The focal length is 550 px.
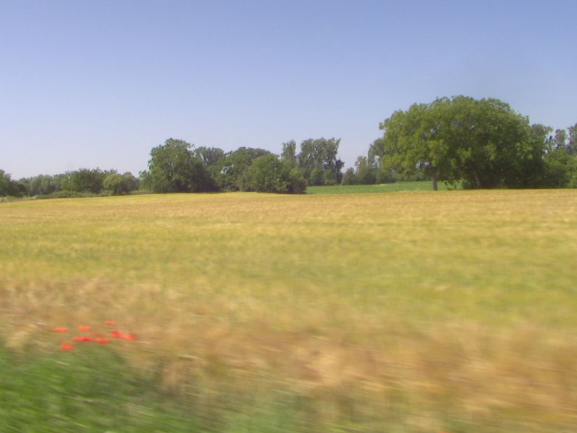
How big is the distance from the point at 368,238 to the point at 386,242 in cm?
104

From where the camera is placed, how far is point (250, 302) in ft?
24.3

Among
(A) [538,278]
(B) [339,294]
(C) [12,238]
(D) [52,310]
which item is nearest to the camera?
(D) [52,310]

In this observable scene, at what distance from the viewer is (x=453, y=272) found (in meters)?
9.40

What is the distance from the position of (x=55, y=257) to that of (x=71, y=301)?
751cm

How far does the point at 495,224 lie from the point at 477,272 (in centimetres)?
1010

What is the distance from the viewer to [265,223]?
877 inches

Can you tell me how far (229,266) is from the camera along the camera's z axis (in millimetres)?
11382

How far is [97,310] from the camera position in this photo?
6528 mm

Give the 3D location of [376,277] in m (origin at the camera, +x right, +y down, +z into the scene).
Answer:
(1.47, 0.99, 9.38)

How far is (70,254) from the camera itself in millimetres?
13962

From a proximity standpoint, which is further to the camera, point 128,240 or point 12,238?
point 12,238

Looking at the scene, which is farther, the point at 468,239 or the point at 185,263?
the point at 468,239

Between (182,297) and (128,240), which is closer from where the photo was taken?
(182,297)

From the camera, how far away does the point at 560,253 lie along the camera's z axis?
12.0m

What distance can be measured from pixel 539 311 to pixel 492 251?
6.39m

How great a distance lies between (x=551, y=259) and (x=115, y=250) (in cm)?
1013

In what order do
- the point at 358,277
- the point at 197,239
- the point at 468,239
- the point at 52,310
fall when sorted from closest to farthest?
the point at 52,310 → the point at 358,277 → the point at 468,239 → the point at 197,239

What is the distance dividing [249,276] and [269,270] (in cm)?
116

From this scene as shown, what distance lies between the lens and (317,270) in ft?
34.2

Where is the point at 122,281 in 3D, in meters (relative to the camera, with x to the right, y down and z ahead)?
(-2.78, 1.05, 8.99)

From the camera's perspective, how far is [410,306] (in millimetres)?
7300

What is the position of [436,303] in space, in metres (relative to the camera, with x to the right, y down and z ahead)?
(1.88, 1.08, 7.20)
